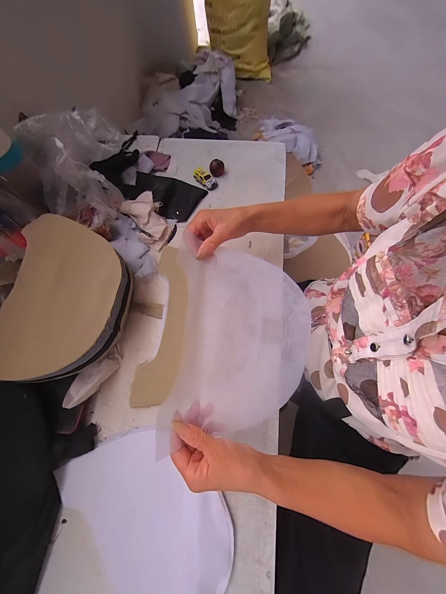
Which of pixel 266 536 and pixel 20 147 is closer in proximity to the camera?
pixel 266 536

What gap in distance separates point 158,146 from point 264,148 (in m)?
0.284

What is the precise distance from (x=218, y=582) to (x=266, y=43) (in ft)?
7.174

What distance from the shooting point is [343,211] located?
34.9 cm

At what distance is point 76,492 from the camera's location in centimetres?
31.1

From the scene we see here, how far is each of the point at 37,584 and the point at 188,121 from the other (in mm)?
1440

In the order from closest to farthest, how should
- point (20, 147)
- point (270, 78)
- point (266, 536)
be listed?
point (266, 536)
point (20, 147)
point (270, 78)

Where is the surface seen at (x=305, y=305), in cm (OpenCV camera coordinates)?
(11.7, 1.2, 29.4)

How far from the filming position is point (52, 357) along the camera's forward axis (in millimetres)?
311

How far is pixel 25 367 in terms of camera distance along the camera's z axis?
0.303 m

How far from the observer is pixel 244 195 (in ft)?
1.646

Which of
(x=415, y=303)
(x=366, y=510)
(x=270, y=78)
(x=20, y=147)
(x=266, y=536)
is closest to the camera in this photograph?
(x=415, y=303)

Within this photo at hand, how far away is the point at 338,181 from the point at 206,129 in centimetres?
69.9

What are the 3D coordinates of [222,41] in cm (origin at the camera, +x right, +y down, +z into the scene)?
(-0.5, -144.9, 117.1)

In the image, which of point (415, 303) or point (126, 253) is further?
point (126, 253)

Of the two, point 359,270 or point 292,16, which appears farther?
point 292,16

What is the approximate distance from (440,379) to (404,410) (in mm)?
47

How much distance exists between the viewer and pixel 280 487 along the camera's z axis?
23.5 cm

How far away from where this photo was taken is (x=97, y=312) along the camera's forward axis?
336 millimetres

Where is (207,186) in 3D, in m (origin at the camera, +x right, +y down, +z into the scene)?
(-0.036, -0.263, 0.492)

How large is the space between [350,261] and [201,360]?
788mm

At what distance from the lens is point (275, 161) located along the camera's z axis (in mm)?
527

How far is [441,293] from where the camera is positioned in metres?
0.178
